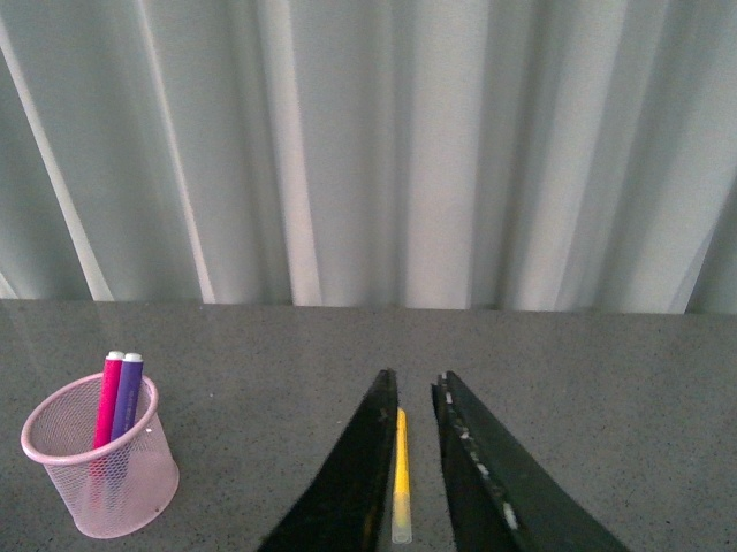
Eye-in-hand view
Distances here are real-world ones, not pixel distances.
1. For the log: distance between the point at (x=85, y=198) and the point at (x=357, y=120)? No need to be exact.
~362 millimetres.
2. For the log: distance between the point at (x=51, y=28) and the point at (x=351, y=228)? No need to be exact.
~396 millimetres.
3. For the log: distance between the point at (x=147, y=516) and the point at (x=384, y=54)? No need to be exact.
~510 millimetres.
